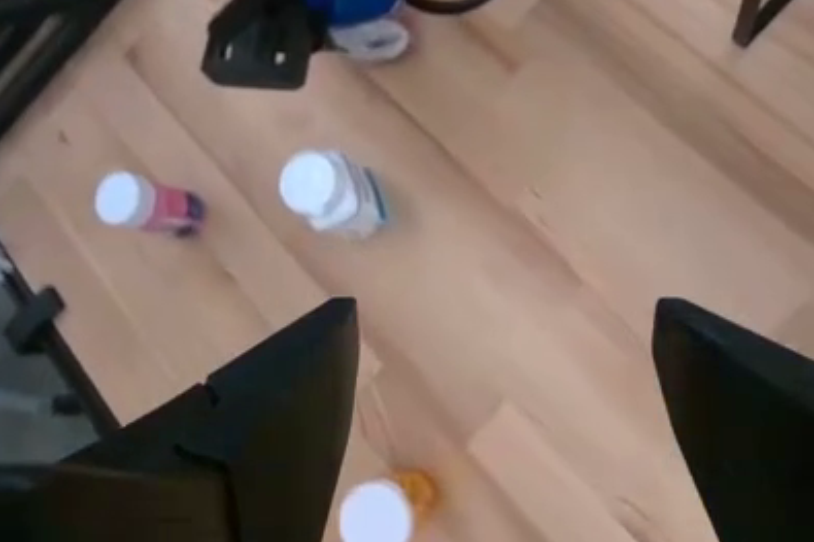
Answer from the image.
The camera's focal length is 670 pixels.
[INFO] gripper opening for the white bottle cap at (122, 200): 4 cm.
[INFO] distance from camera to the white bottle cap at (122, 200): 47 cm.
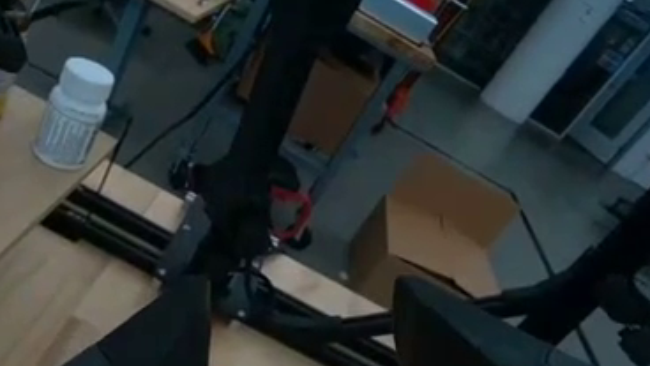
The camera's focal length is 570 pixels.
[INFO] gripper opening for the white-capped bottle at (71, 119): 5 cm.
[INFO] distance from camera to the white-capped bottle at (71, 119): 51 cm.
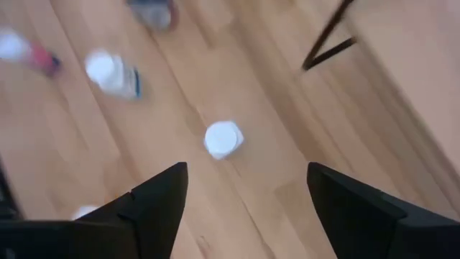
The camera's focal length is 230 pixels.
[INFO] gripper opening for the white bottle at (116, 75): 5 cm.
[INFO] distance from camera to the white bottle at (116, 75): 32 cm.
